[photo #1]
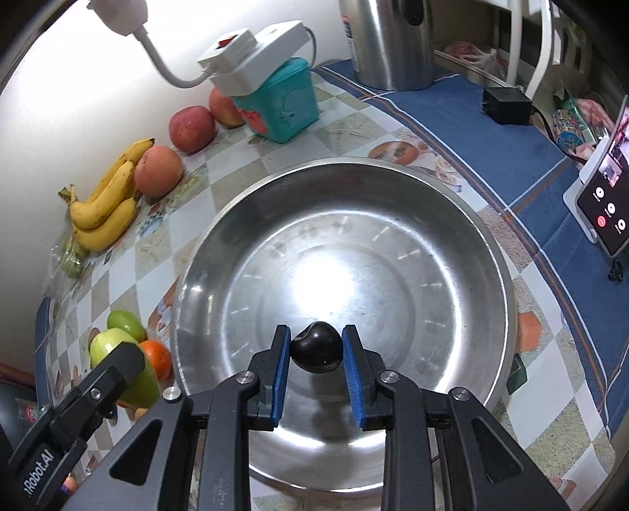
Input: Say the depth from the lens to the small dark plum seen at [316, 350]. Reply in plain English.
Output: 0.113 m, roughly.
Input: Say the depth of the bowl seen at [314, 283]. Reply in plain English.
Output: About 0.176 m.
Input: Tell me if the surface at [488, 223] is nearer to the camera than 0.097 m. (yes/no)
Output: no
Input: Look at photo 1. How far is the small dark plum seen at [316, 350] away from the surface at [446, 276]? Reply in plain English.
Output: About 0.104 m apart.
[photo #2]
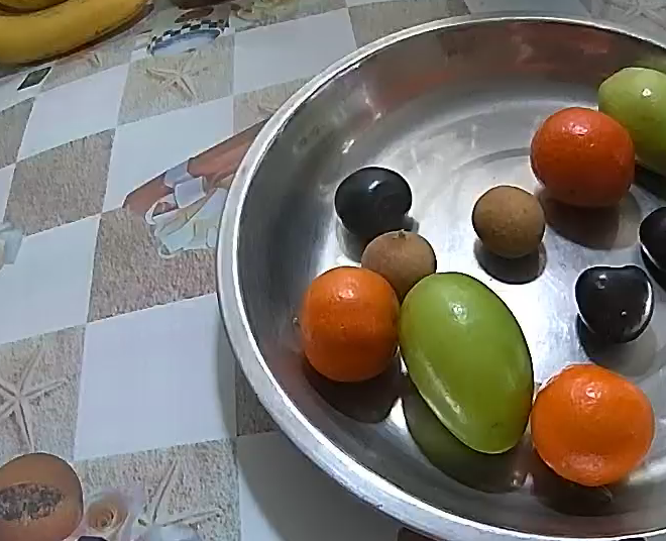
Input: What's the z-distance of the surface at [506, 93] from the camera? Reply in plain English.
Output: About 0.266 m from the camera.
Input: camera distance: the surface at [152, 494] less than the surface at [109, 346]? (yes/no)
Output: yes
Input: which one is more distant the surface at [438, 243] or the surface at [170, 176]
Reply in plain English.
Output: the surface at [170, 176]
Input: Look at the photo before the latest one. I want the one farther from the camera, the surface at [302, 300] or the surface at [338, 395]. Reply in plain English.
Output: The surface at [302, 300] is deeper.
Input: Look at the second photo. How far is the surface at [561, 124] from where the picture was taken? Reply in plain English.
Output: I'd estimate 0.209 m.
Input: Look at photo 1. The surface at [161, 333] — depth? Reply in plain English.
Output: The depth is 0.195 m.
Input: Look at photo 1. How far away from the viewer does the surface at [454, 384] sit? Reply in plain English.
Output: I'd say 0.119 m.
